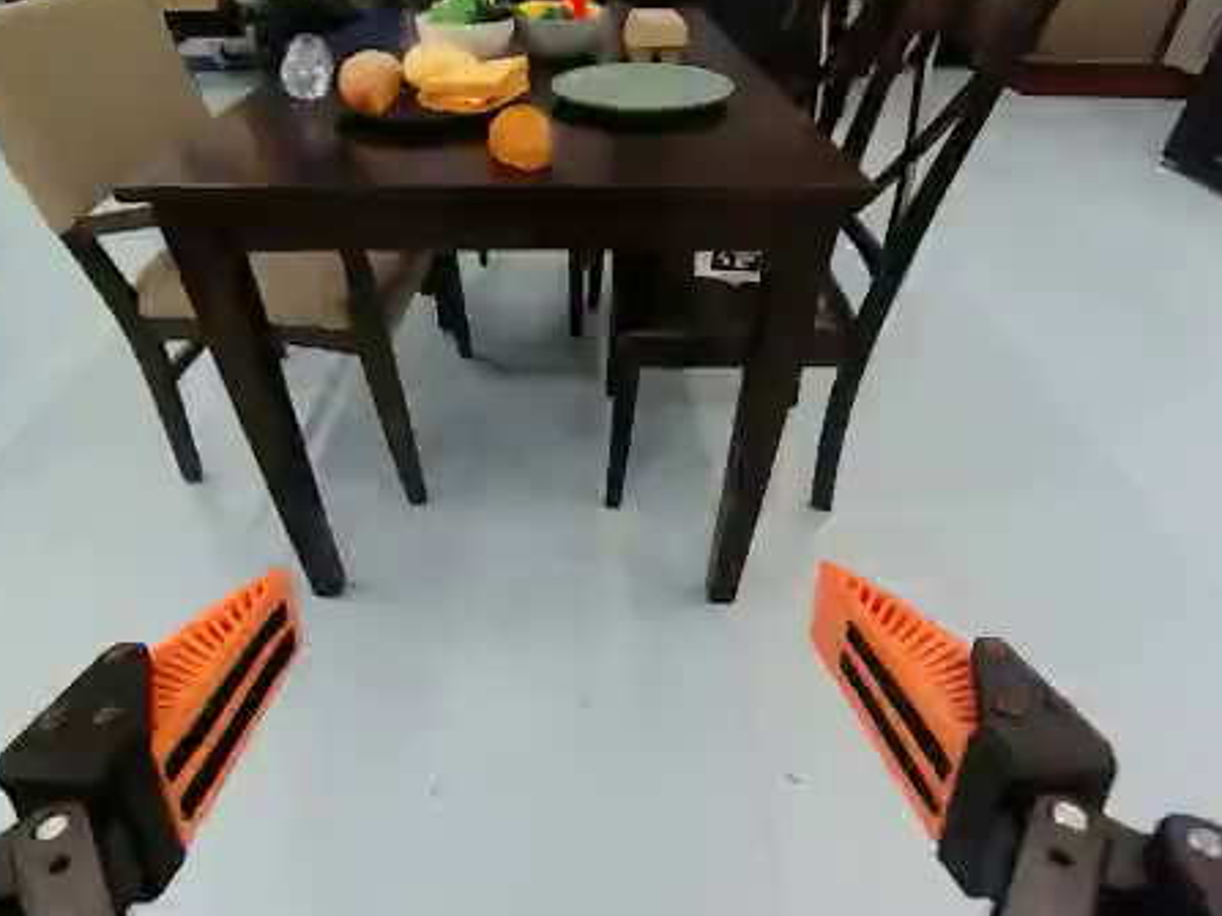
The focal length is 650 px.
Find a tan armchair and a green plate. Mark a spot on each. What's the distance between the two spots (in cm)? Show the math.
Tan armchair: pixel (77, 86), depth ≈ 94.3 cm
Green plate: pixel (619, 88), depth ≈ 91.0 cm
Offset across the image ≈ 78.8 cm
Depth offset = 94.3 − 91.0 = 3.3 cm
Total distance = √(offset across the image² + depth offset²) = √(78.8² + 3.3²) = 78.9 cm
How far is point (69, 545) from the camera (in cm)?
123.3
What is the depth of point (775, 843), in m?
0.839
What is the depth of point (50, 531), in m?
1.260
